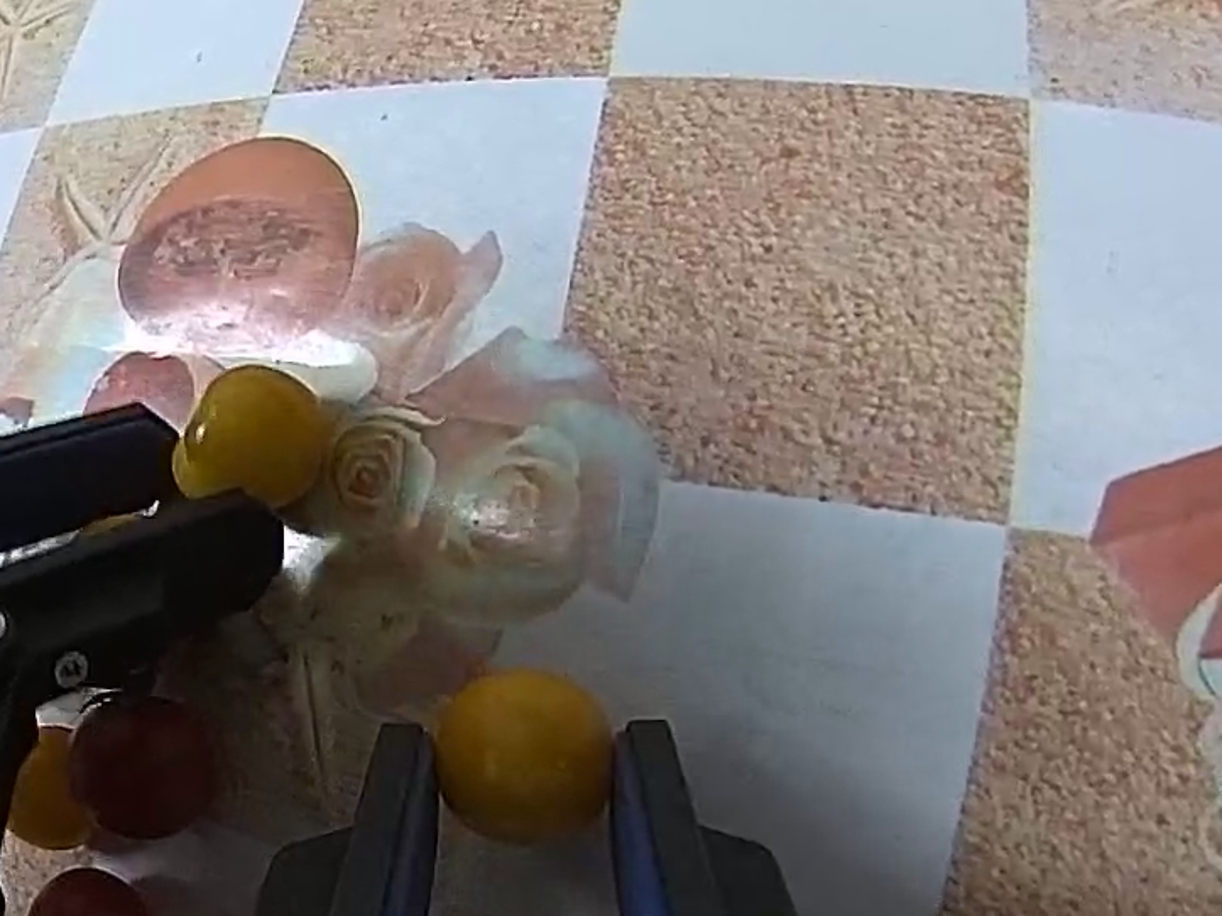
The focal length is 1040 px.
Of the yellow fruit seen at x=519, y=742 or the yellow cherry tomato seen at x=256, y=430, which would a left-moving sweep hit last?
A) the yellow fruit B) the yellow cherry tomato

B) the yellow cherry tomato

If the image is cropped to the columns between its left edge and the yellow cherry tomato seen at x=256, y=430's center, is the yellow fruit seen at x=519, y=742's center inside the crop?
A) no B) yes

A) no

